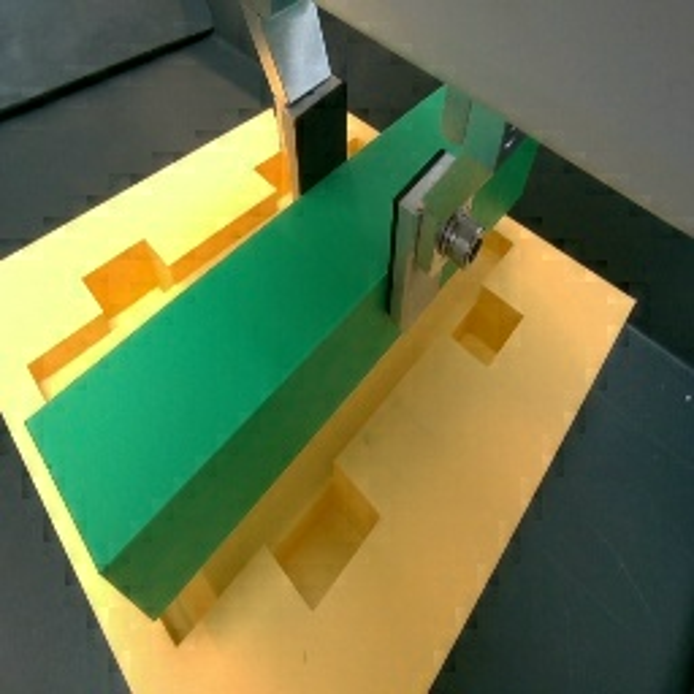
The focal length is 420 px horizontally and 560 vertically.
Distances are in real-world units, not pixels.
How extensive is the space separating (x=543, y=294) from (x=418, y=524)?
4.47 inches

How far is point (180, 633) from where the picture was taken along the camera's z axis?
134mm

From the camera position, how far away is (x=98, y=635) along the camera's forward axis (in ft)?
0.57

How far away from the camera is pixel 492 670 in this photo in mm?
172

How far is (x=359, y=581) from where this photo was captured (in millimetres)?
135

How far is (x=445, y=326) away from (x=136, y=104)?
34.2cm

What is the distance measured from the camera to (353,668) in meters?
0.12

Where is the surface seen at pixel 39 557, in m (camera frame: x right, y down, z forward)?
(-0.134, 0.071, 0.187)

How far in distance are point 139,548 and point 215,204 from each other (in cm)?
16.9

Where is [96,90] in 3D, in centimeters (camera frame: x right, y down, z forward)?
(-23.2, -18.4, 40.0)

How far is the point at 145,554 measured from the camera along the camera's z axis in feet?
0.30

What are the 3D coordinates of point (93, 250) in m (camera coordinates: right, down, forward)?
(-0.122, -0.036, 0.209)

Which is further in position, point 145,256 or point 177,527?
point 145,256

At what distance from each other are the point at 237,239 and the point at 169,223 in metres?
0.04

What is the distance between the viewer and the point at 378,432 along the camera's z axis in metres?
0.16

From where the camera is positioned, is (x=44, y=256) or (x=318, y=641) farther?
(x=44, y=256)

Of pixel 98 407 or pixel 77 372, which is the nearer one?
pixel 98 407

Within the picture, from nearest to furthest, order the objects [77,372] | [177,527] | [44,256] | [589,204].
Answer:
1. [177,527]
2. [77,372]
3. [44,256]
4. [589,204]

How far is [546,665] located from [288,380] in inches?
5.94

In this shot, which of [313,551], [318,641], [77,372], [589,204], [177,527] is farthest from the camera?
[589,204]

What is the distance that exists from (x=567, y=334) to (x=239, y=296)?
0.15 metres

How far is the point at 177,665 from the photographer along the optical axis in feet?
0.40

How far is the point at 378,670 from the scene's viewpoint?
0.12m
